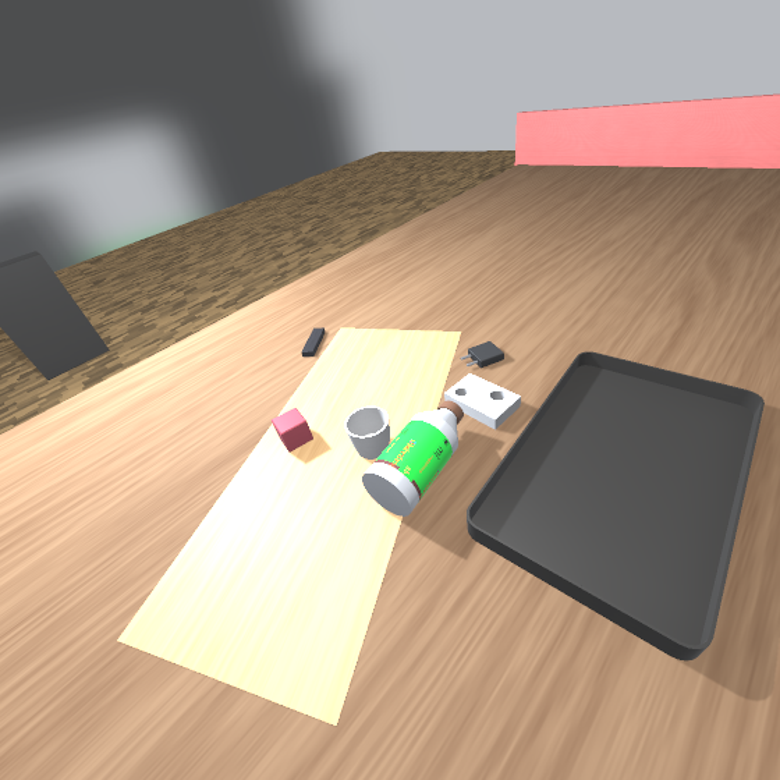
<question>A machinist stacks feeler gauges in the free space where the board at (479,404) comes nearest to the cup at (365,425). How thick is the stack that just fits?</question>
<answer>approximately 9.4 centimetres</answer>
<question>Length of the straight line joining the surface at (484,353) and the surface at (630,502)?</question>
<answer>approximately 27.9 centimetres</answer>
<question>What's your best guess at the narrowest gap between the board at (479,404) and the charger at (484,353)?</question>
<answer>approximately 3.0 centimetres</answer>
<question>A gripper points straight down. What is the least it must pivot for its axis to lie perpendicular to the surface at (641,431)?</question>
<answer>approximately 0 degrees</answer>
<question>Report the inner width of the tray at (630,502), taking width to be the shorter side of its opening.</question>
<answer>approximately 19.2 centimetres</answer>
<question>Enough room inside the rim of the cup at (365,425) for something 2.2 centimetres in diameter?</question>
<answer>yes</answer>
